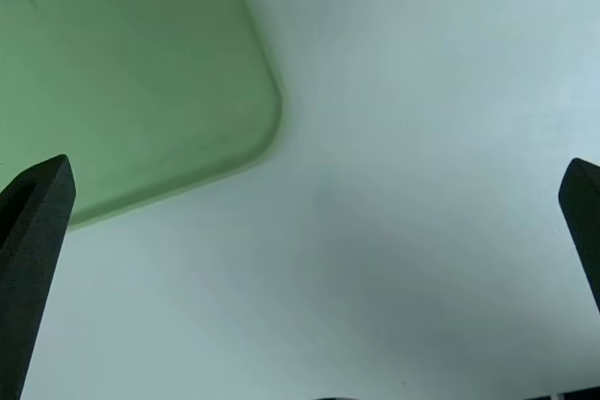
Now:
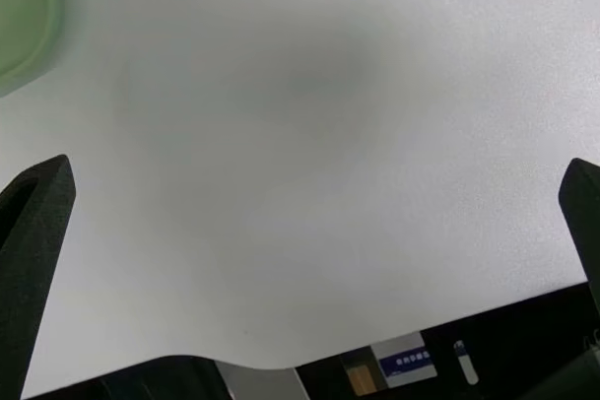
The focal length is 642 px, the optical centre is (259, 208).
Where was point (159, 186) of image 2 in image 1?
[345, 263]
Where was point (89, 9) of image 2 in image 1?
[305, 119]
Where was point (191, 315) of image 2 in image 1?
[357, 367]
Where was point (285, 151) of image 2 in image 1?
[460, 245]
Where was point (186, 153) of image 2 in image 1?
[373, 239]
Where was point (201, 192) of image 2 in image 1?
[381, 271]
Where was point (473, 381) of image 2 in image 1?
out of view
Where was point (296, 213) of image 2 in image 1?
[462, 294]
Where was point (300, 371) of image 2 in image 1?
out of view
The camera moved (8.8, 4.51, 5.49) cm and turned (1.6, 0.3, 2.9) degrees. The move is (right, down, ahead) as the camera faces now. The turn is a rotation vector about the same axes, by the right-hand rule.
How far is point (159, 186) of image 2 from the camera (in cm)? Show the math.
Same point in image 1: (345, 263)
Lens distortion: small
Without the rotation = (345, 263) rotated by (-1.6, -0.3, -2.9) degrees = (345, 277)
Disparity in x = 345 − 159 = 186 px
Pixels from centre = 345 − 259 = 86 px
Depth = (focal length × move right − pixels from centre × move ahead) ÷ disparity = (642 × 8.8 − 86 × 5.49) ÷ 186 = (5649.6 − 472.14) ÷ 186 = 5177.46 ÷ 186 = 27.8 cm
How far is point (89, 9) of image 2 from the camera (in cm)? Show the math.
Same point in image 1: (305, 119)
Lens distortion: small
Without the rotation = (305, 119) rotated by (-1.6, -0.3, -2.9) degrees = (297, 135)
Disparity in x = 297 − 89 = 208 px
Pixels from centre = 297 − 259 = 38 px
Depth = (focal length × move right − pixels from centre × move ahead) ÷ disparity = (642 × 8.8 − 38 × 5.49) ÷ 208 = (5649.6 − 208.62) ÷ 208 = 5440.98 ÷ 208 = 26.2 cm
